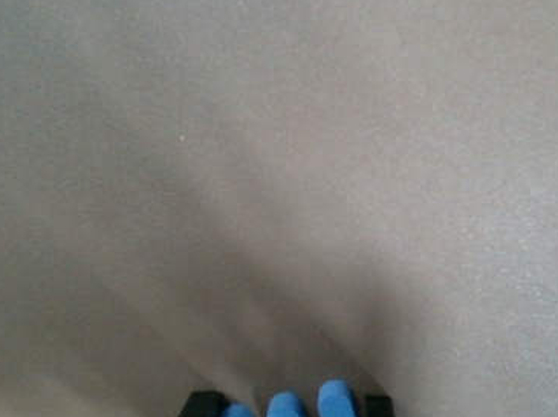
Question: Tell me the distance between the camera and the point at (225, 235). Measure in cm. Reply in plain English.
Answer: The depth is 14.8 cm.

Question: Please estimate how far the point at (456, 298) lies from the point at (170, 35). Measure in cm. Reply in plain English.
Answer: Best guess: 9.4 cm.

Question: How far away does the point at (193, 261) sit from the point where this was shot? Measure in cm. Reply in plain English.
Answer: Maybe 14.9 cm.

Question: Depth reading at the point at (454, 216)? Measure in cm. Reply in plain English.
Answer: Around 14.1 cm.

